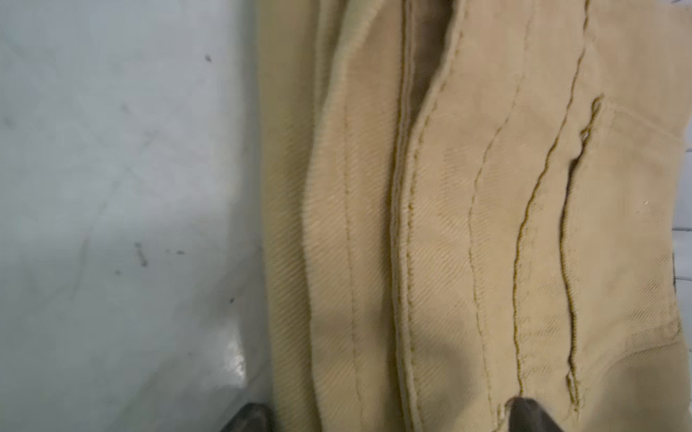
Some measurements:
how far away is point (308, 325) from point (193, 269)
(in centimetres) Digits only.
3.0
the depth at point (528, 265) in centimetres? Digits only.
13.6
Any idea how far point (150, 411) is from point (246, 227) in centimetres? Digits only.
4.4
